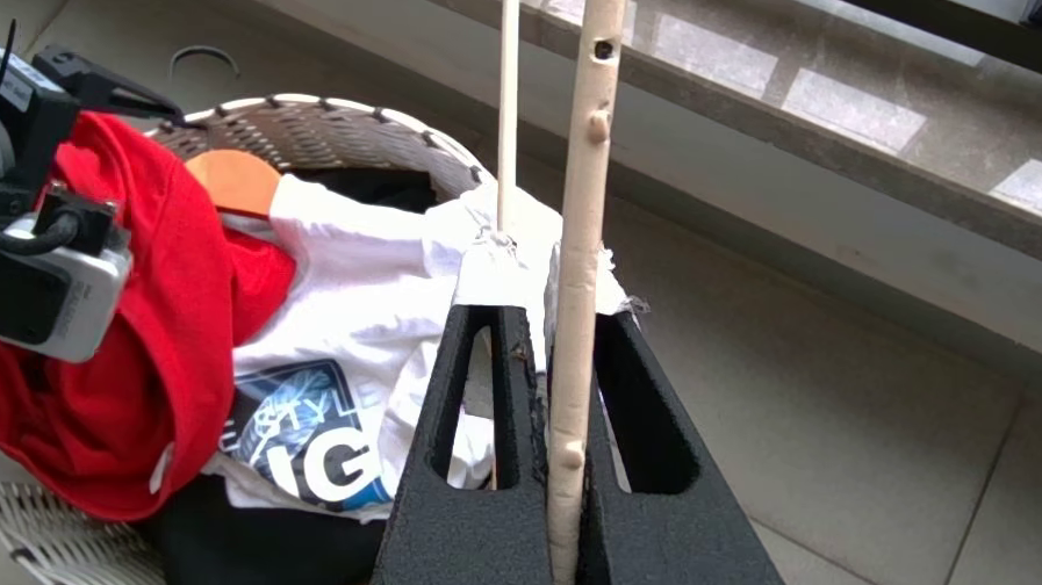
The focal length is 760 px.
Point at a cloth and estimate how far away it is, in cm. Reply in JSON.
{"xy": [107, 423], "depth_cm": 40.6}
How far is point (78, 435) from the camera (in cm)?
40.8
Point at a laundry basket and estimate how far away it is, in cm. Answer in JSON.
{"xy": [313, 132], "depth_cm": 52.5}
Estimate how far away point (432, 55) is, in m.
0.730
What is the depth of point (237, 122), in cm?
52.3
